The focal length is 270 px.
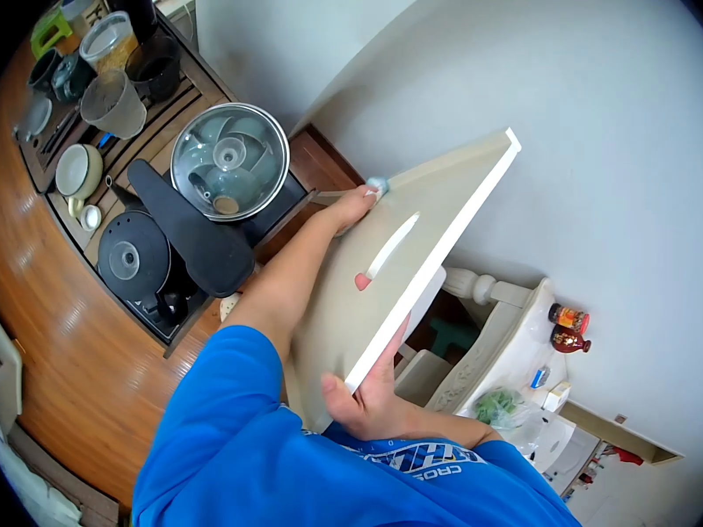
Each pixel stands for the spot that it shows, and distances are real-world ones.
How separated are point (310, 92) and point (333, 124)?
0.400m

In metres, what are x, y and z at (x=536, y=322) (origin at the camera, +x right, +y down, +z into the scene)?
(0.550, 0.174, 0.656)

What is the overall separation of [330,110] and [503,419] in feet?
3.503

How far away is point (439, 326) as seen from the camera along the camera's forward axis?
1.510 meters

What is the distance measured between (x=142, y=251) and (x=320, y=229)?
23.3cm

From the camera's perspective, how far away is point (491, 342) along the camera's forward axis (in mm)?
675

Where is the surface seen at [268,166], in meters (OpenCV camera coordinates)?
(-0.114, -0.132, 0.340)

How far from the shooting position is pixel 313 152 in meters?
1.069

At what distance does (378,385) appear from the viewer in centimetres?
19.7

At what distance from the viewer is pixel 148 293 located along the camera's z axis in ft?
0.809

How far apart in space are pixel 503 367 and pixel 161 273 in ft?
2.575

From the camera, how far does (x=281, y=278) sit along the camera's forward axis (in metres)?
0.279

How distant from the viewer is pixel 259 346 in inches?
8.41

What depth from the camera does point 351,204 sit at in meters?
0.426

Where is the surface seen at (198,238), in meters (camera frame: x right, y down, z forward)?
(-0.137, -0.023, 0.214)

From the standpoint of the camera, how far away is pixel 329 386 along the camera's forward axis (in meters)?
0.182
